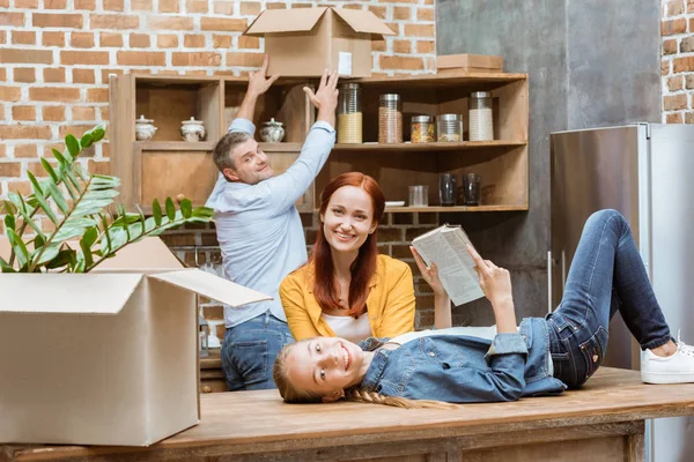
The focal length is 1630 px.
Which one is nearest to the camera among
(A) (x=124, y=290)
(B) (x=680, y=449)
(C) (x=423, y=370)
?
(A) (x=124, y=290)

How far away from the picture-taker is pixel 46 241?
131 inches

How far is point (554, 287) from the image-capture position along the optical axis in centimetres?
718

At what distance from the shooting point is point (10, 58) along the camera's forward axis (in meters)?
7.20

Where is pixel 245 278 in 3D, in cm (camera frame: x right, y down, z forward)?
(-41, 20, 663)

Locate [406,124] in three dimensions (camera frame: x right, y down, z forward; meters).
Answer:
(0.29, -0.52, 7.96)

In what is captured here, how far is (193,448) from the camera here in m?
3.32

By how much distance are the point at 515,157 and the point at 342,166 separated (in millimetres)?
850

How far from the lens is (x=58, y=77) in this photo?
7.31 meters

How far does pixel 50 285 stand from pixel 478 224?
5.11m

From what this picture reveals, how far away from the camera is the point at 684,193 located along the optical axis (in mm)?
6793

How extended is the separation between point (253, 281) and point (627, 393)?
2606 millimetres

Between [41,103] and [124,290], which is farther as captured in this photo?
[41,103]

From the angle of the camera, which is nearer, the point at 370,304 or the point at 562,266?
the point at 370,304

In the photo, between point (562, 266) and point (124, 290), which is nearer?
point (124, 290)

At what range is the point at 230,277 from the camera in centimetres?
674

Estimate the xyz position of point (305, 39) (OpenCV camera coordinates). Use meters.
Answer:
(-0.18, -0.84, 7.18)

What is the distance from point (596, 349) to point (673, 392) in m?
0.34

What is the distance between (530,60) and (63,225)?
443 cm

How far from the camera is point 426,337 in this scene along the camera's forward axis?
14.1ft

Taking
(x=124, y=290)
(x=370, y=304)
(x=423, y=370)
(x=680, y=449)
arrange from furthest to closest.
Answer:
1. (x=680, y=449)
2. (x=370, y=304)
3. (x=423, y=370)
4. (x=124, y=290)

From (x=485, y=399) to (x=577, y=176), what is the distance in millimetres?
3071

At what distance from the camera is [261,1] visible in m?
7.72
